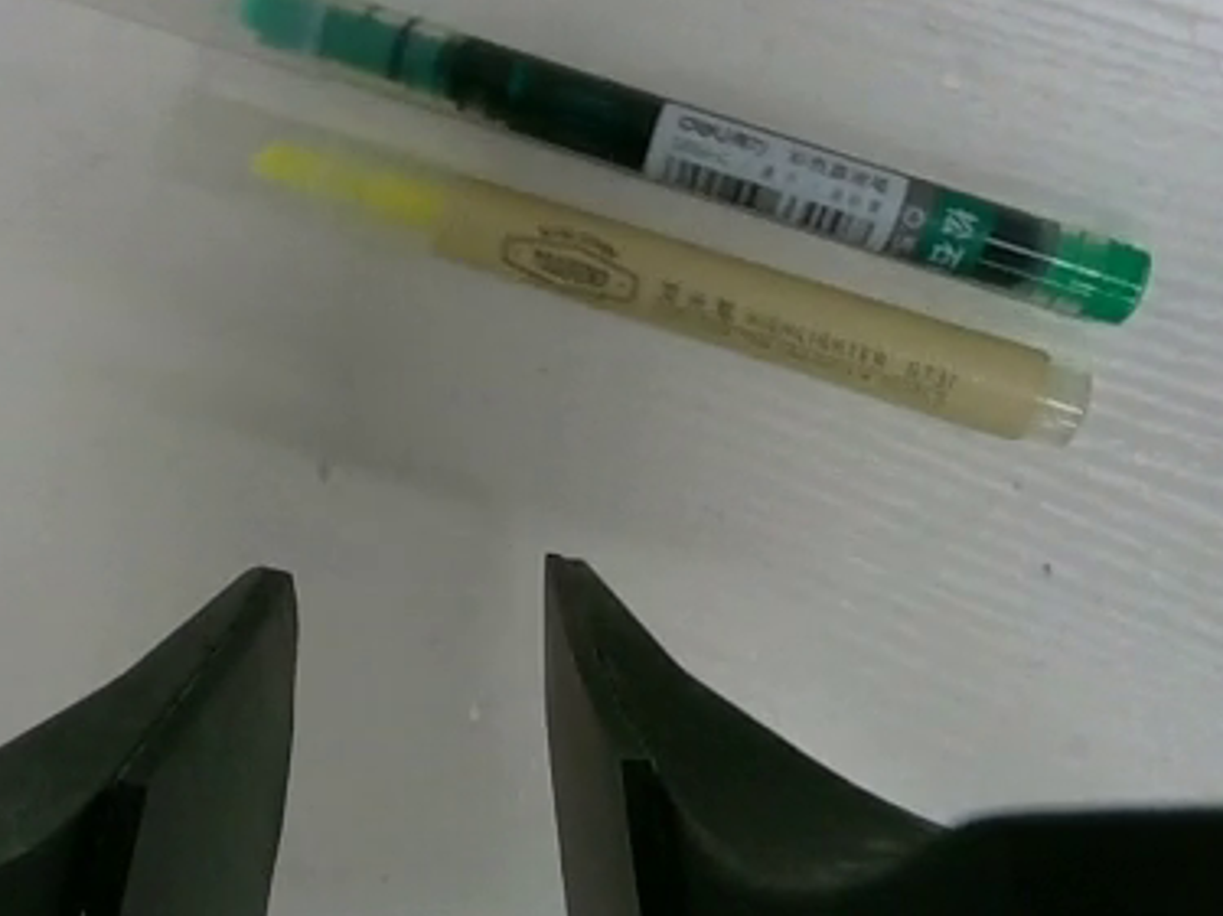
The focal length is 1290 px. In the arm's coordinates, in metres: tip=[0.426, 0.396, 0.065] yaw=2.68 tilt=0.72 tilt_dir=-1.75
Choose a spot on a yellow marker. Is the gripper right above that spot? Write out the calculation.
Yellow marker: pixel (989, 383)
Going straight down, the gripper lands at: (482, 516)
Offset right in the image ≈ 0.065 m
Offset up in the image ≈ 0.021 m
Image right, in the arm's axes = (cos(yaw), sin(yaw)) = (cos(2.68), sin(2.68)) = (-0.895, 0.445)
Image up, in the arm's axes = (-sin(yaw), cos(yaw)) = (-0.445, -0.895)
Move = offset right × image right + offset up × image up = 0.065 × (-0.895, 0.445) + 0.021 × (-0.445, -0.895) = (-0.068, 0.010) m
Target = tip + move = (0.426, 0.396) + (-0.068, 0.010) = (0.358, 0.406) m
Distance to move = √((-0.068)² + 0.010²) = 0.069 m
Lined up (within 0.02 m)? 0.069 ≥ 0.02, so no
